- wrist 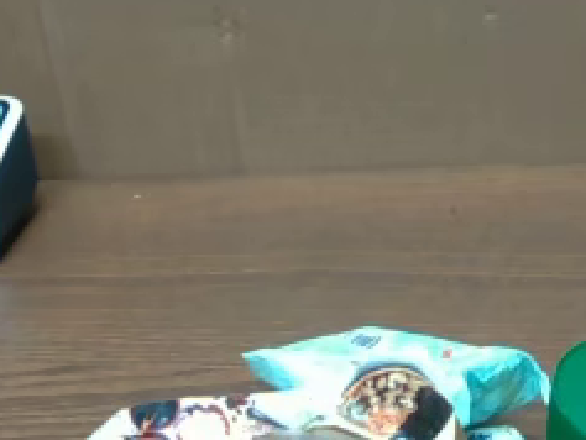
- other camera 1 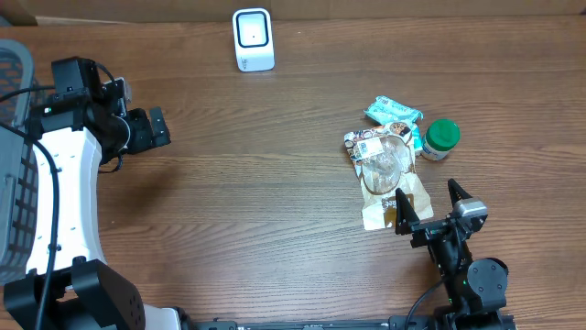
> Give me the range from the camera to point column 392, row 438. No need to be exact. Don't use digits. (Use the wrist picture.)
twenty-nine centimetres
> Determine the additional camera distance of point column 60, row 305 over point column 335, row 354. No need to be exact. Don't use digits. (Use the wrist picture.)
fourteen centimetres
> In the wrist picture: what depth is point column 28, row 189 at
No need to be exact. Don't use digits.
sixty-one centimetres
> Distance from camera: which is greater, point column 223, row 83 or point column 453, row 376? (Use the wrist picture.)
point column 223, row 83
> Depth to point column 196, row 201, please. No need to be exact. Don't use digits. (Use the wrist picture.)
sixty-two centimetres
